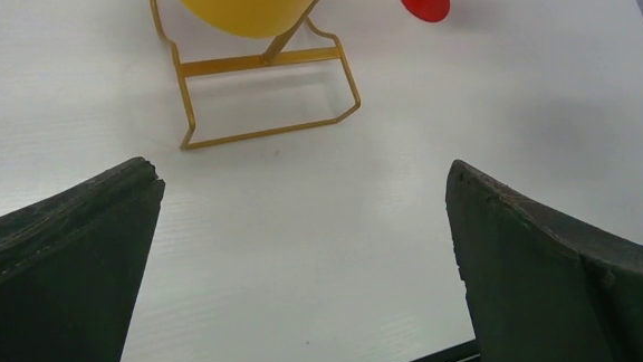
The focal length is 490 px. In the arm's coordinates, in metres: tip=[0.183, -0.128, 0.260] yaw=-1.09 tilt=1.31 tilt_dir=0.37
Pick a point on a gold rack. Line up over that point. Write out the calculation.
Gold rack: pixel (275, 57)
Going straight down, the gripper lands at: (183, 255)
Error right in the image ≈ 0.049 m
Error up in the image ≈ 0.155 m
Image right, in the arm's axes = (cos(yaw), sin(yaw)) = (cos(-1.09), sin(-1.09)) = (0.462, -0.887)
Image up, in the arm's axes = (-sin(yaw), cos(yaw)) = (0.887, 0.462)
Move = error right × image right + error up × image up = 0.049 × (0.462, -0.887) + 0.155 × (0.887, 0.462) = (0.160, 0.028) m
Target = tip + move = (0.183, -0.128) + (0.160, 0.028) = (0.343, -0.100) m
Distance to move = √(0.160² + 0.028²) = 0.162 m
Lined up already (within 0.02 m)? 0.162 ≥ 0.02, so no
